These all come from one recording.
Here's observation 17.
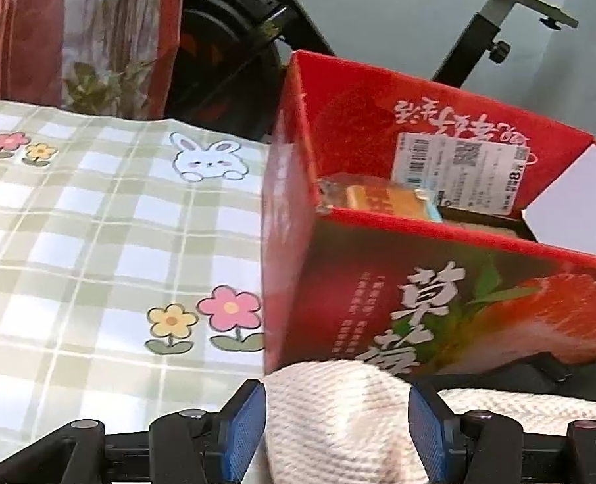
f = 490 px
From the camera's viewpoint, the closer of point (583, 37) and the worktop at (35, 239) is the worktop at (35, 239).
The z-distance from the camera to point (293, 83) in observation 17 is 12 inches.
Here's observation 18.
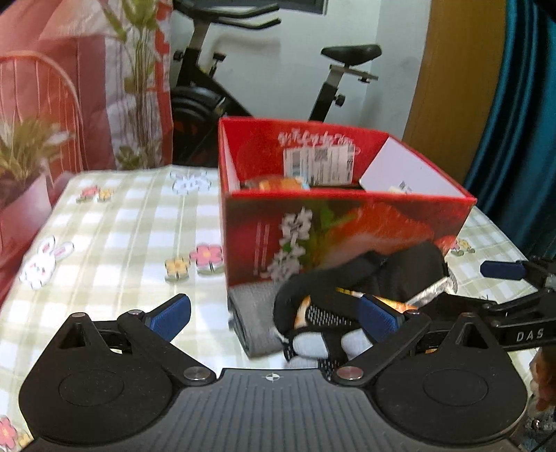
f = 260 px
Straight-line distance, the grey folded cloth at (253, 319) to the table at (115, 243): 9 inches.
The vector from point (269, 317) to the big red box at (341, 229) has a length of 4 inches.
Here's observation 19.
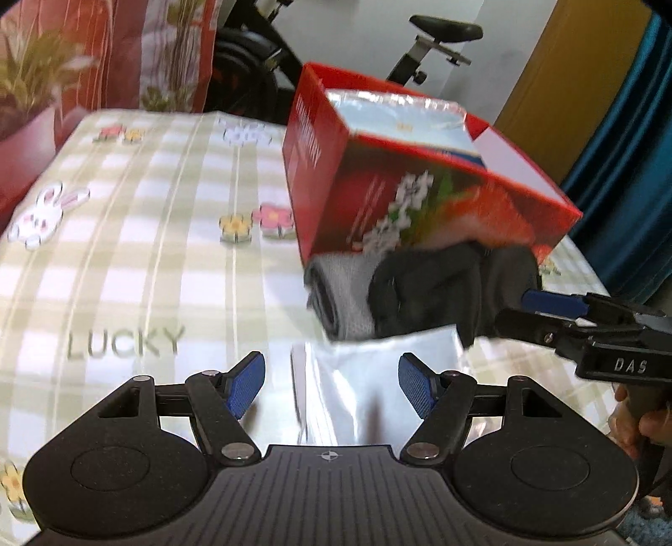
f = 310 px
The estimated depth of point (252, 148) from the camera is 15 inches.
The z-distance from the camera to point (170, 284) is 9 inches.
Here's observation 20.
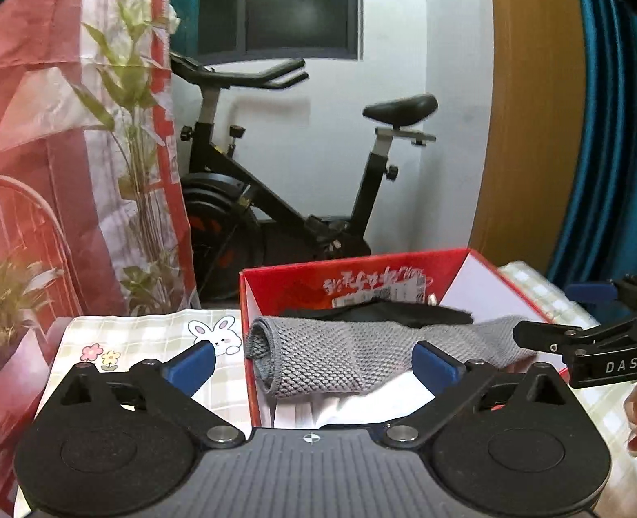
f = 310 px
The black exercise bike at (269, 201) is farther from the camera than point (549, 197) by 14 inches.
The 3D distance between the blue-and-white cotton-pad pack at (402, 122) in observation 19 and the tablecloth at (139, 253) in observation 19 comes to 11 inches.
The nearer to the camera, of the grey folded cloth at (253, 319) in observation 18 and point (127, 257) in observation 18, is the grey folded cloth at (253, 319) in observation 18.
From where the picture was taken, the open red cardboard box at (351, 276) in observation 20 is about 14 inches away.
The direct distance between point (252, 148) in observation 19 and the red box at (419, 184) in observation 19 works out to 10 inches.
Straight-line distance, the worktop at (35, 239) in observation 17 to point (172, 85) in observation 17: 35 inches.
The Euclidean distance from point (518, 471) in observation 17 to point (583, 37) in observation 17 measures 49 inches.
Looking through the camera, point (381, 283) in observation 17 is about 8 inches away.
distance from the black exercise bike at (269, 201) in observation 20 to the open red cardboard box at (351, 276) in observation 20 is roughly 28 inches
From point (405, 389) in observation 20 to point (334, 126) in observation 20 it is 45 inches.
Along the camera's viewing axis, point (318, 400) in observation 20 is 8 inches out.
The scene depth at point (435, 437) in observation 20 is 2 inches.
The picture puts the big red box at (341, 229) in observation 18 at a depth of 9 inches.
